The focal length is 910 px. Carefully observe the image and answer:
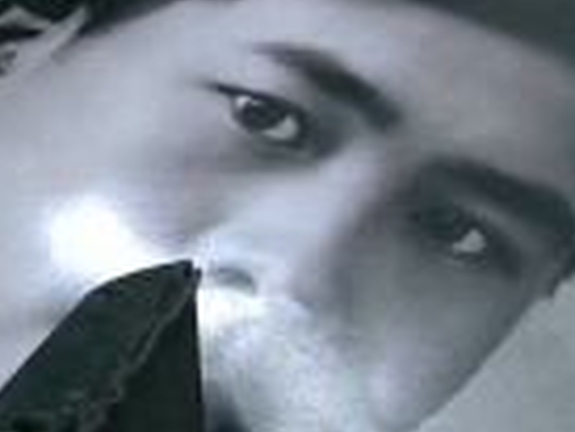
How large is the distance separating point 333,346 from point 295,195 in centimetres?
2.3

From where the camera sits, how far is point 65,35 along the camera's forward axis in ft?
0.516

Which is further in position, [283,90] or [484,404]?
[283,90]

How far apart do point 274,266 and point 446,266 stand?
0.065ft

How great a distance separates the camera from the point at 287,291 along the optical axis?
0.339ft

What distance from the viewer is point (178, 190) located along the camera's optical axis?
0.388 feet

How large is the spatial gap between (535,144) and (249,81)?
42 millimetres

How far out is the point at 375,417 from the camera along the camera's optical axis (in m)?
0.095

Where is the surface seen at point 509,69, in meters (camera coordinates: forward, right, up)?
(0.128, 0.032, 0.021)

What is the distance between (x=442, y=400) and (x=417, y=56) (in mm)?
56

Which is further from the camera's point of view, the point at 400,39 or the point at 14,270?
the point at 400,39

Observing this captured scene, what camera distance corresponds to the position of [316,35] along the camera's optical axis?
0.455 feet

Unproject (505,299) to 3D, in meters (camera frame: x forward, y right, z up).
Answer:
(0.101, 0.025, -0.010)

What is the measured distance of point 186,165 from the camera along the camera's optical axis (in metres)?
0.122

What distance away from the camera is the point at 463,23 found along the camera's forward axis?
145 mm

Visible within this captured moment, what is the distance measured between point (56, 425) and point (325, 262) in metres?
0.045

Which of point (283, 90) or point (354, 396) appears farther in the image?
point (283, 90)

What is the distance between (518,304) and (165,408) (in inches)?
1.63

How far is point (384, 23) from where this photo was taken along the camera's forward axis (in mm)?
142

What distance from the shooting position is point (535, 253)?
0.105 m

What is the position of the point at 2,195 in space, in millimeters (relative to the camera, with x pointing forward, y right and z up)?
(123, -36, 2)
